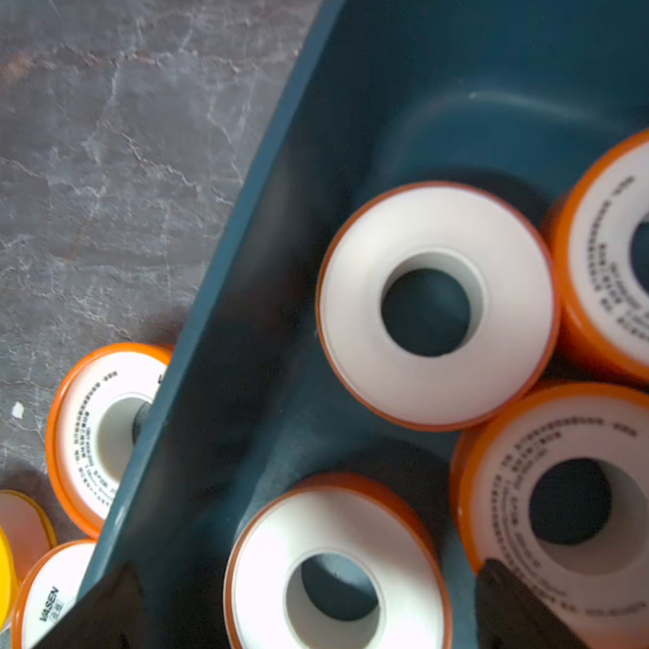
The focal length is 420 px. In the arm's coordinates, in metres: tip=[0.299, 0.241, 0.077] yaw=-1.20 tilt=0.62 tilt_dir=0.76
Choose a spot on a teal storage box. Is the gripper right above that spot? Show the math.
Teal storage box: at (229, 276)
Spot straight below the gripper: (335, 535)
Offset right in the image: about -0.020 m
Offset up in the image: about 0.069 m
Image right, in the arm's axes = (cos(yaw), sin(yaw)) = (cos(-1.20), sin(-1.20)) = (0.362, -0.932)
Image up, in the arm's axes = (-sin(yaw), cos(yaw)) = (0.932, 0.362)
Move = offset right * image right + offset up * image up = -0.020 * (0.362, -0.932) + 0.069 * (0.932, 0.362) = (0.057, 0.044) m
New position = tip + move = (0.299, 0.241) + (0.057, 0.044) = (0.356, 0.285) m
Distance to move = sqrt(0.057^2 + 0.044^2) = 0.072 m
Lined up (within 0.02 m)? 0.072 >= 0.02, so no
